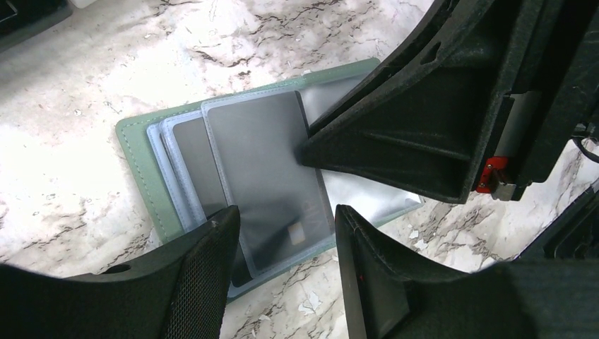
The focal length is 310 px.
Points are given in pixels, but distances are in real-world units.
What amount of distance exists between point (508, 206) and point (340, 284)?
18.1 cm

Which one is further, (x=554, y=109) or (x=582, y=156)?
(x=582, y=156)

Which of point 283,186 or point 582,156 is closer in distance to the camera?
point 283,186

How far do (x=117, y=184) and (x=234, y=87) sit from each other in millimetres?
75

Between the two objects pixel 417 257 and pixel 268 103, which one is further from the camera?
pixel 268 103

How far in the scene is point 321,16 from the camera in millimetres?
186

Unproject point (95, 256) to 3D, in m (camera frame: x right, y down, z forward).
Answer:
(-0.095, 0.038, 0.139)

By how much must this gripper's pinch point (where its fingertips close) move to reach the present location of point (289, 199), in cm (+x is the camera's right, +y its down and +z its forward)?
(0.0, -0.3, 2.8)

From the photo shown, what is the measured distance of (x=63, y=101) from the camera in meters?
0.133

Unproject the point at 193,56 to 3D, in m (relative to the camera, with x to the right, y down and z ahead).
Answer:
(-0.055, -0.060, 0.155)

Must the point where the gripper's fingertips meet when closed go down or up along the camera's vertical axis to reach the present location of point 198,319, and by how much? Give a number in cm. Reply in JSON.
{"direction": "down", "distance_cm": 2.3}

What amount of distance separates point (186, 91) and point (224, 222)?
7.6 cm

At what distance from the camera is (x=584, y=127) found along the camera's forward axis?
0.373ft

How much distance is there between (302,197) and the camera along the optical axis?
180 millimetres

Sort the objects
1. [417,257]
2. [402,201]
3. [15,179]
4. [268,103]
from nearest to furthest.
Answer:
[417,257], [15,179], [268,103], [402,201]

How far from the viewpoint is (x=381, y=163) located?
5.85 inches

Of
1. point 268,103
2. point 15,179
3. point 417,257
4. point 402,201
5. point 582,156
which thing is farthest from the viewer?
point 582,156

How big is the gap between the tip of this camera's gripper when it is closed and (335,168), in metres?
0.034

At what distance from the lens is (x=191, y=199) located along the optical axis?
0.507 feet

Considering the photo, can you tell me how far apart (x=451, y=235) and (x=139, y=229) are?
0.217 meters

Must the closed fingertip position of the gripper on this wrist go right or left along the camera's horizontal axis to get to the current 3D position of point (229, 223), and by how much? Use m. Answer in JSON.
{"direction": "left", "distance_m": 0.022}

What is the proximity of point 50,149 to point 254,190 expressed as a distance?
93 millimetres

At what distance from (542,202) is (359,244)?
0.291 m

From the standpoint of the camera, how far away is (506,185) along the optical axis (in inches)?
4.84

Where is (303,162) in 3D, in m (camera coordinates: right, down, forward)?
(0.001, -0.006, 0.173)

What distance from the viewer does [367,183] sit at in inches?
7.86

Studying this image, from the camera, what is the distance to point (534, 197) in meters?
0.286
